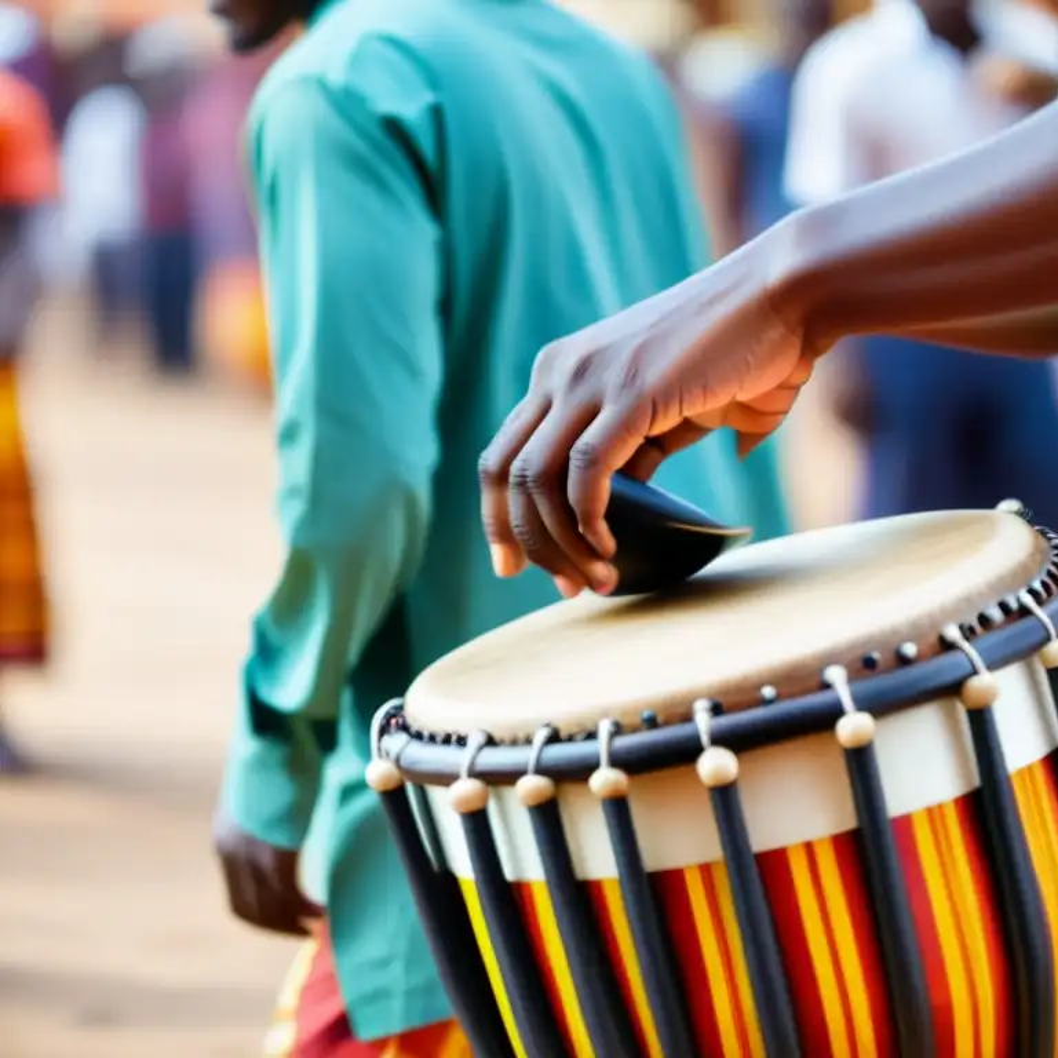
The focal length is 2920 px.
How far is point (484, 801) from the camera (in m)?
1.39
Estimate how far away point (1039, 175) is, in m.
1.29
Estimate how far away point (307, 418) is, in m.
1.92
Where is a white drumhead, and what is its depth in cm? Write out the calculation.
Position in the image: (733, 630)
Endpoints: (407, 714), (1044, 544)
Size in the image = sqrt((1044 - 407)^2 + (714 - 544)^2) = 659 px
Actual size ≈ 32.3 cm
Distance = focal length * actual size / size in the image = 2920 * 32.3 / 659 = 143.1 cm
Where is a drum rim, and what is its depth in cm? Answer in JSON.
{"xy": [768, 718], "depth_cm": 133.0}
